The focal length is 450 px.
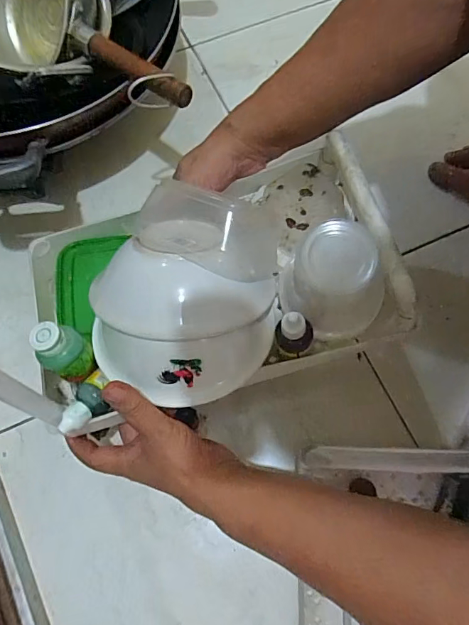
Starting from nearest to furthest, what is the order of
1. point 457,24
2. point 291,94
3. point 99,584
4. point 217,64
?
point 457,24, point 291,94, point 99,584, point 217,64

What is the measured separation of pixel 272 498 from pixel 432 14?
35.2 cm

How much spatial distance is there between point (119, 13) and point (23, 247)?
12.24 inches

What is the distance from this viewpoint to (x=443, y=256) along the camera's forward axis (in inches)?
20.52

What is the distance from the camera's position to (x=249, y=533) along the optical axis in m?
0.30

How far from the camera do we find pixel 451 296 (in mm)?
505

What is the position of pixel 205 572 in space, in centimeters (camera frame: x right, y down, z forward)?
(-2.8, 24.4, 41.8)

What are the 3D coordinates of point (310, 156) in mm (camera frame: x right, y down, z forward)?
(73, -149, 425)

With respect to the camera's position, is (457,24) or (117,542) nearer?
(457,24)

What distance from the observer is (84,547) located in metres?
0.42

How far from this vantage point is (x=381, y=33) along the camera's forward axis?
1.063 ft

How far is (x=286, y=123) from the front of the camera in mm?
377

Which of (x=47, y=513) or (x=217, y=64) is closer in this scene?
(x=47, y=513)

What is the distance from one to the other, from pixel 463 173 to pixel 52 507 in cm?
59.4

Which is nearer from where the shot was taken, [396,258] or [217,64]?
[396,258]

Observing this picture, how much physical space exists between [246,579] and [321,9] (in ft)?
2.43

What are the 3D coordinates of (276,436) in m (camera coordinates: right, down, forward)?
(0.042, 0.127, 0.455)

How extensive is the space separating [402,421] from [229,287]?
0.26 m

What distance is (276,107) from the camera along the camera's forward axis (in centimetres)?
37.0

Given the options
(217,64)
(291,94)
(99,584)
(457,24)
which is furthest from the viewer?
(217,64)

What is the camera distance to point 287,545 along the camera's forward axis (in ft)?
0.95

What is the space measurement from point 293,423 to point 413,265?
9.13 inches

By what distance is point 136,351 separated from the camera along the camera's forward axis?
1.059 feet
